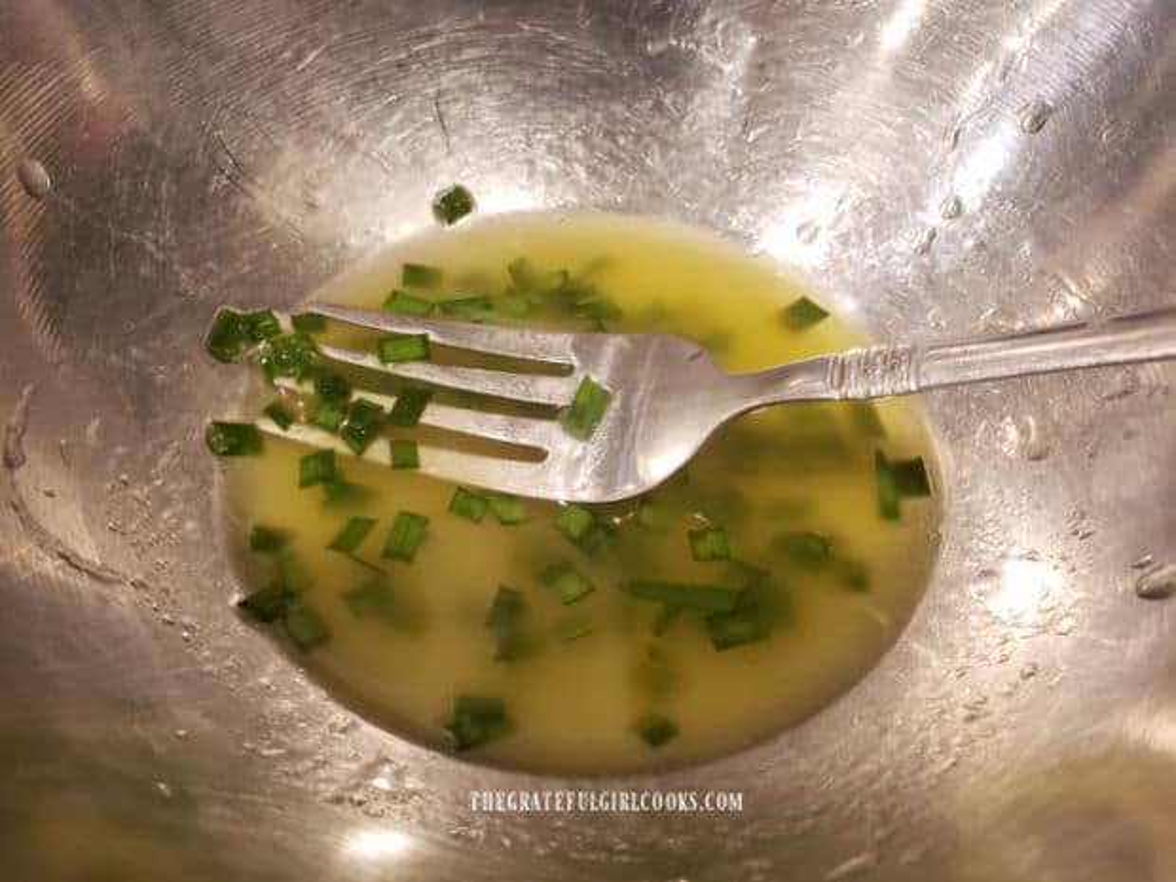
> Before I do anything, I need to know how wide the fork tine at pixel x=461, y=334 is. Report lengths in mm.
4 mm
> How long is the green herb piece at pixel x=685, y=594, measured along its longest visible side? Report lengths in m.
0.019 m
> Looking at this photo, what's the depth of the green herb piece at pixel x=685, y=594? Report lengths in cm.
29.0 cm
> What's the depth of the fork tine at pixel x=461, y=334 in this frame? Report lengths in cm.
30.8 cm
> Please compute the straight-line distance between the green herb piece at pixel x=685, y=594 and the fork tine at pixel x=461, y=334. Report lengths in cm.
6.1 cm
